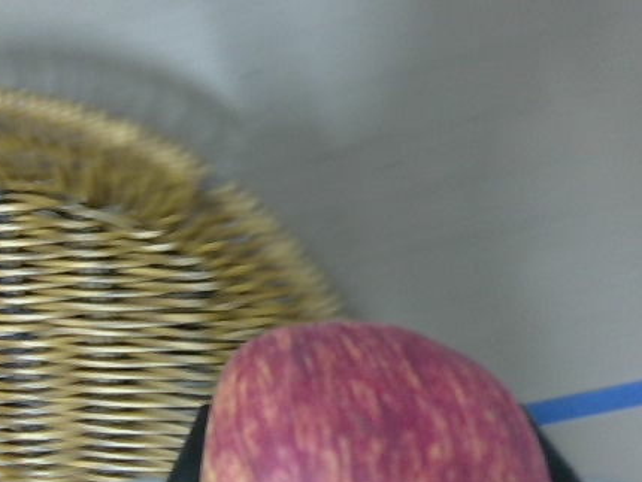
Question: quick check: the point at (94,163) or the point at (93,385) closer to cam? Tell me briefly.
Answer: The point at (94,163), by the look of it.

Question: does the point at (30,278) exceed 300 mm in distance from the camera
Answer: no

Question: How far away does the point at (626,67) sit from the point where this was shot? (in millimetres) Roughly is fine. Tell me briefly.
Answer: Estimated at 231 mm.

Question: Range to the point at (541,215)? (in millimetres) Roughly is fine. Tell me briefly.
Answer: Its depth is about 247 mm.

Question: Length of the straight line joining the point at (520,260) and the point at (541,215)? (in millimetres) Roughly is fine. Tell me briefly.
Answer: Looks like 18 mm.

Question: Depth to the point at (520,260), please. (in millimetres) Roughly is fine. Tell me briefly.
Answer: Its depth is about 252 mm.

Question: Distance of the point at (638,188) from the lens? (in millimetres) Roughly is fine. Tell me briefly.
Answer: About 243 mm.

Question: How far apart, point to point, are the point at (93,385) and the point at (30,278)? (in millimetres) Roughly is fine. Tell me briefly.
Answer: Estimated: 47 mm.

